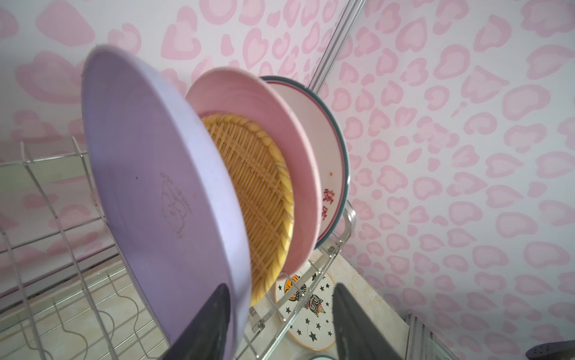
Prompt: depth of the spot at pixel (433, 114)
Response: 54.8 centimeters

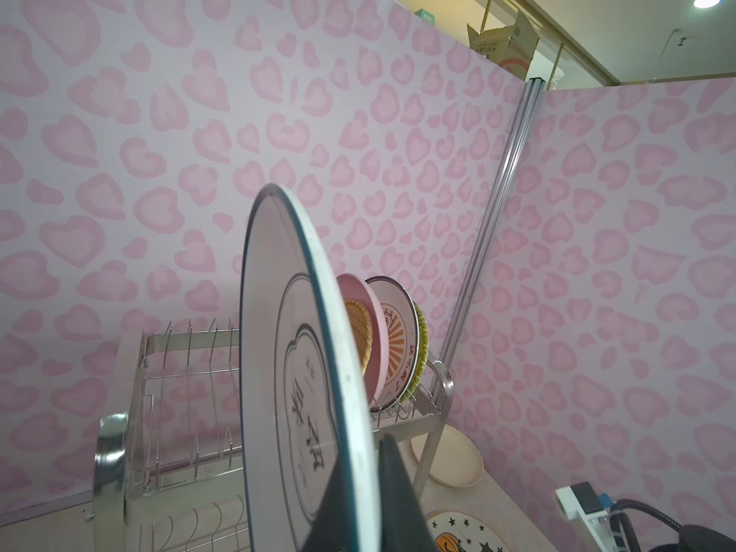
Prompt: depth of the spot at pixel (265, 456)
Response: 18.6 centimeters

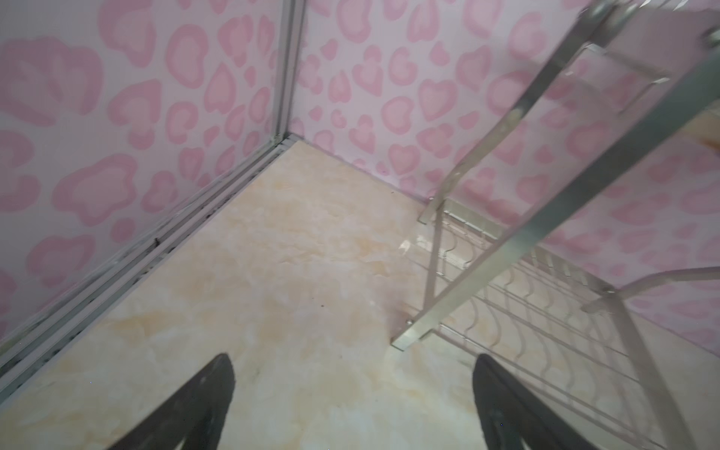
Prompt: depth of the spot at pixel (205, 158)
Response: 43.8 centimeters

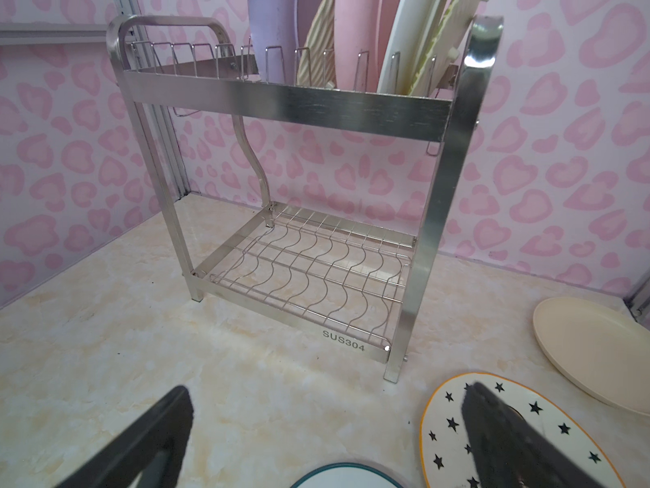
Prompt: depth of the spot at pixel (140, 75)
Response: 30.8 centimeters

